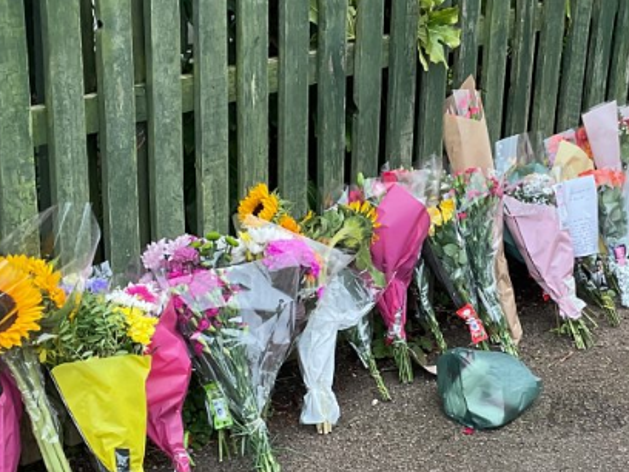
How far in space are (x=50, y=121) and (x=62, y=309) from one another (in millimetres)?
472

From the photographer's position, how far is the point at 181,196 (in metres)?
3.67

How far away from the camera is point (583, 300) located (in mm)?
4644

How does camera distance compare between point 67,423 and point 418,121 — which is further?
point 418,121

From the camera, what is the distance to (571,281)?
4.39m

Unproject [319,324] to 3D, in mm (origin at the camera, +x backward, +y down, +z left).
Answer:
(-3789, 252, -16)

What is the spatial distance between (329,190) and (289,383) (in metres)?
0.60

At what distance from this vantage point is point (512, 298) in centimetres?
433

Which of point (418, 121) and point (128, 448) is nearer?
point (128, 448)

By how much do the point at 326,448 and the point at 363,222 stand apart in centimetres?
66

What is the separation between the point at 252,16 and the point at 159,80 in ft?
1.18

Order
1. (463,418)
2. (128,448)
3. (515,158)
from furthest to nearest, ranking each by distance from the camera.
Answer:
(515,158)
(463,418)
(128,448)

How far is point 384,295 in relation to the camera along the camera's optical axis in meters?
4.03

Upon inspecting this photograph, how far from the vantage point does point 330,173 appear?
13.5ft

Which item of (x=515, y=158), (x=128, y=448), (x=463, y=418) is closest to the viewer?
(x=128, y=448)

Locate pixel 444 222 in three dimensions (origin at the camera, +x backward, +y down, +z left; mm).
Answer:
(-4097, -40, -401)

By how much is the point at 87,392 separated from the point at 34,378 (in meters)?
0.13

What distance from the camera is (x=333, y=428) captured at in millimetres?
3794

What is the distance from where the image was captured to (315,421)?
3743 millimetres

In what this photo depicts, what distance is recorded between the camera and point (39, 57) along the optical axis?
3321mm

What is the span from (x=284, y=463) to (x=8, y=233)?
966 millimetres

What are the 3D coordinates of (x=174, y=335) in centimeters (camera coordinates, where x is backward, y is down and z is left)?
(-341, 25, 35)

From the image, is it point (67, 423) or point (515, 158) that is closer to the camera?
point (67, 423)
